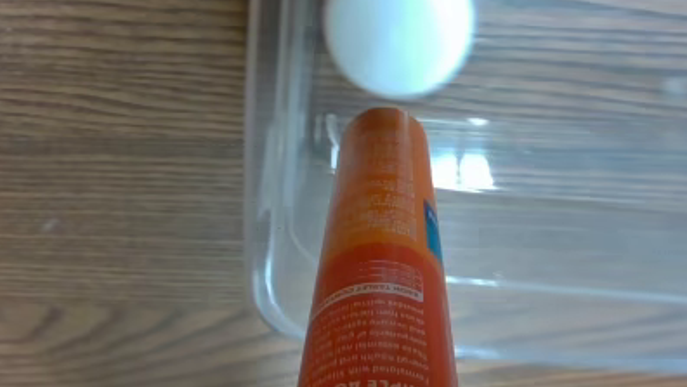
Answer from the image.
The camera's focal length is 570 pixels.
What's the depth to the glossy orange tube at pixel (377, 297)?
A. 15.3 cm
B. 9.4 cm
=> B.
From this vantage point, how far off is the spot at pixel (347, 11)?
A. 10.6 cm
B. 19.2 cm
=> A.
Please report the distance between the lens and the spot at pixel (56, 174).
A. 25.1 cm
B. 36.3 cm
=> A.
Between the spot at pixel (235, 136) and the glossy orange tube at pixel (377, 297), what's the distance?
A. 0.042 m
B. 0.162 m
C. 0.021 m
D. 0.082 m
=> B.
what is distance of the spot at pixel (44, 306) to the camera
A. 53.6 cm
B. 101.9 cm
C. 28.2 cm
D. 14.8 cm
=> C.
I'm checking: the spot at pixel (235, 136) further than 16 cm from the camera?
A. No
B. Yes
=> B.
